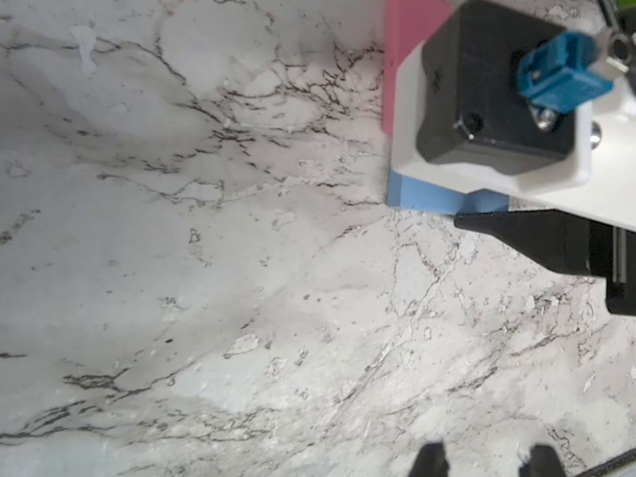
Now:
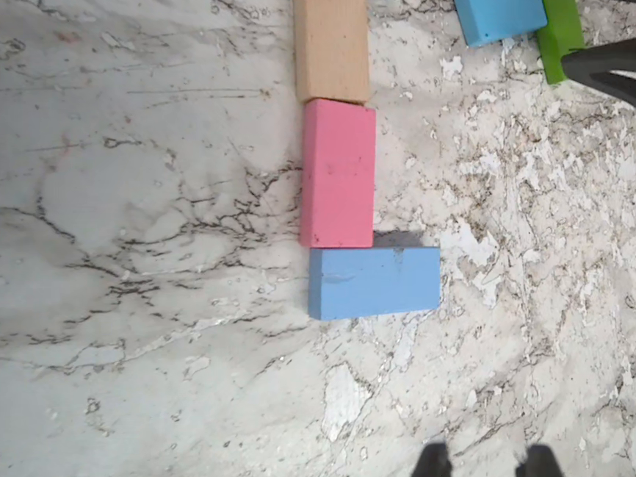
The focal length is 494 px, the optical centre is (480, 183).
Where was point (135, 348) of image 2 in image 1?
[232, 191]
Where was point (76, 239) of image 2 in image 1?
[186, 82]
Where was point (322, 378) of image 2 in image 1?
[393, 254]
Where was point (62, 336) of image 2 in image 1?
[171, 167]
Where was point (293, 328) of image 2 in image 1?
[369, 202]
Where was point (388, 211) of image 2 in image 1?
hidden
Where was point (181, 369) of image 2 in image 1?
[270, 219]
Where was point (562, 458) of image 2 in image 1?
[614, 381]
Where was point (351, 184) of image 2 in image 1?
hidden
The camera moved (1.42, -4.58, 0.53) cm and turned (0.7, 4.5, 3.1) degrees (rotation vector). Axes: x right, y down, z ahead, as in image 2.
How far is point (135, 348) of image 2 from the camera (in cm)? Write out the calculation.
Same point in image 1: (232, 191)
Lens distortion: small, but non-square pixels can throw off triangulation
Estimated depth ≈ 18.2 cm
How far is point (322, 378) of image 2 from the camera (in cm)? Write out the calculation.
Same point in image 1: (393, 254)
Lens distortion: small, but non-square pixels can throw off triangulation
Estimated depth ≈ 22.3 cm
